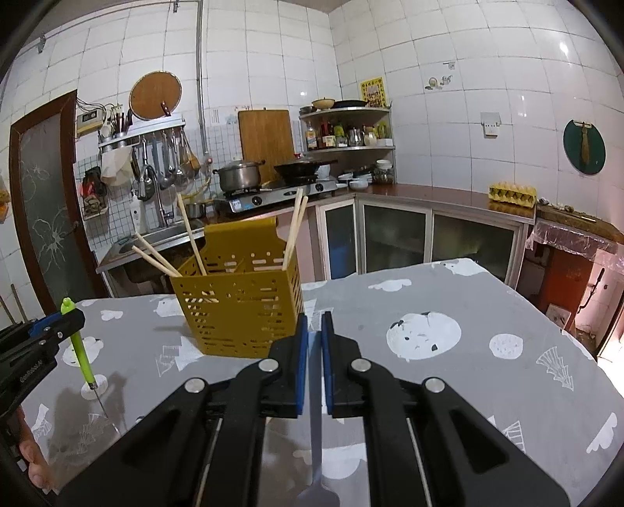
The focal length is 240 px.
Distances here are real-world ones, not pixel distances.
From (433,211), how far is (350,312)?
0.999 m

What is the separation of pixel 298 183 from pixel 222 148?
61.3 centimetres

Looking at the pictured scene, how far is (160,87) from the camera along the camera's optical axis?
104.3 cm

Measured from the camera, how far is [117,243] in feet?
3.550

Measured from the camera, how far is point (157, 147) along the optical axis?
3.818ft

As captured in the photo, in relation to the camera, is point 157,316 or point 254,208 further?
point 254,208

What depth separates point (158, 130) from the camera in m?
1.100

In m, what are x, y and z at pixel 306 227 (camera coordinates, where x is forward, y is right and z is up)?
(1.437, -0.040, 0.174)

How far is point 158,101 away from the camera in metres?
1.078

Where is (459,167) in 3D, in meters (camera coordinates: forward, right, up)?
(1.394, 1.036, 0.632)

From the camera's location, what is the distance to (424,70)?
1252 millimetres

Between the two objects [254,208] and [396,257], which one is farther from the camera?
[396,257]

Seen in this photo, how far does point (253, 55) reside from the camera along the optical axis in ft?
4.452

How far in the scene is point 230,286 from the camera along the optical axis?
0.255 meters

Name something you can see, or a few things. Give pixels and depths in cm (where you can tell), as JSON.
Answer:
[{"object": "fork", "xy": [82, 351]}, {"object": "caddy", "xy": [240, 308], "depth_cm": 26.7}, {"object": "egg carton", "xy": [513, 193], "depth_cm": 93.8}, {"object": "grey metal utensil handle", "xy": [315, 410]}]

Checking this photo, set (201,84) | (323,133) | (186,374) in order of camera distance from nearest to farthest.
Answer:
(186,374), (201,84), (323,133)

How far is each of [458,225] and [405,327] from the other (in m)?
0.996

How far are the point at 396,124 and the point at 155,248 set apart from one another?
188.0cm
